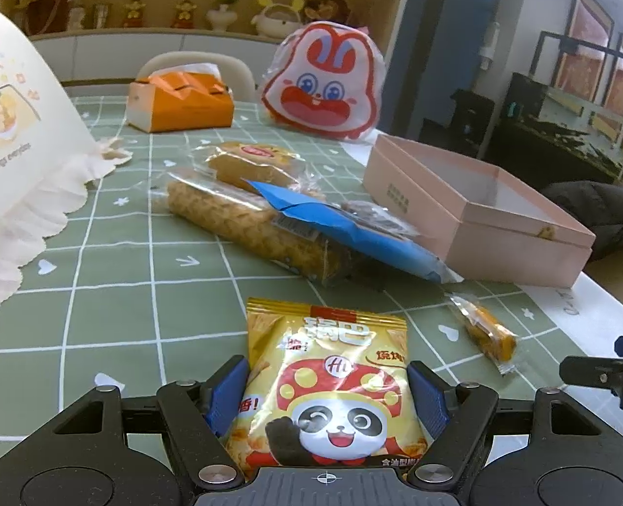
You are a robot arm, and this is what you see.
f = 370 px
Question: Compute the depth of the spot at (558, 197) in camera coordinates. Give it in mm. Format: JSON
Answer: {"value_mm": 658}

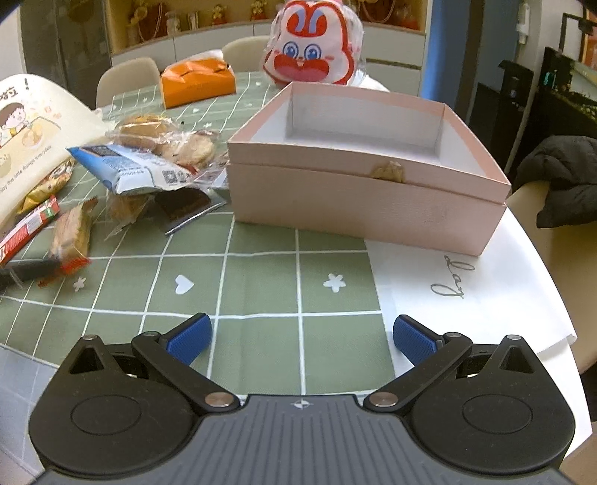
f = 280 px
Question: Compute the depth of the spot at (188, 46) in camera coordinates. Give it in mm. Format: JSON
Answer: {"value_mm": 1022}

